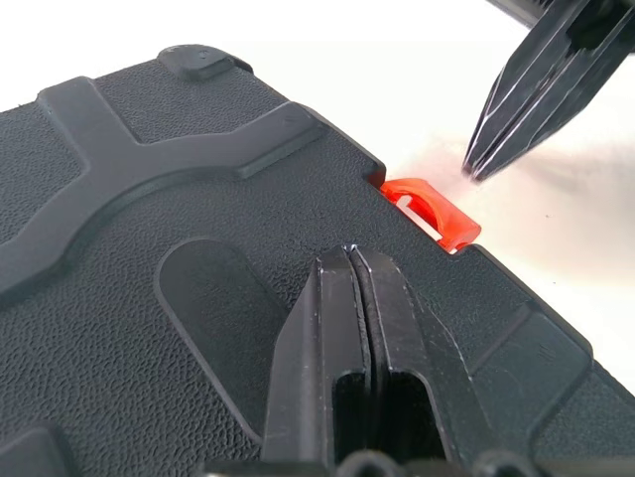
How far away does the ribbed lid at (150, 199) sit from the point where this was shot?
0.116 metres
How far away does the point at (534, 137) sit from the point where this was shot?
0.128 metres
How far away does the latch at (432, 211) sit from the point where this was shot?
0.121 metres
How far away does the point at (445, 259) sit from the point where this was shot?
0.112 metres
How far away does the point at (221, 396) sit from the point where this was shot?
0.084 metres
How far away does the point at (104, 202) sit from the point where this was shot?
0.112 metres
